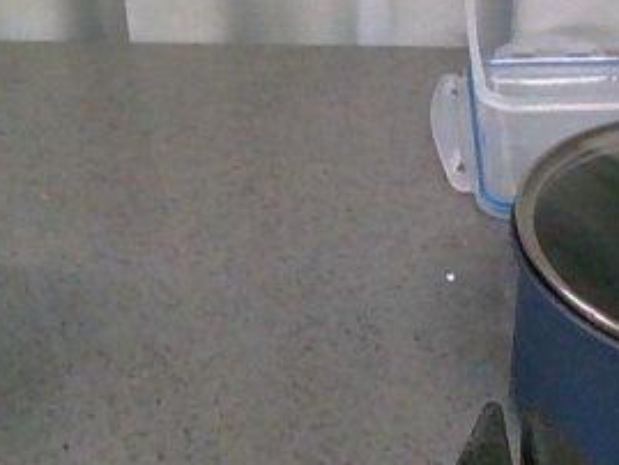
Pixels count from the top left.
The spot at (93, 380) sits 41 centimetres from the camera.
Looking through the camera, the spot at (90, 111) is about 63 centimetres away.
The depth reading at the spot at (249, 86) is 66 centimetres.
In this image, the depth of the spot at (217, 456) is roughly 37 centimetres.
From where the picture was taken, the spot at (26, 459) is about 38 centimetres away.
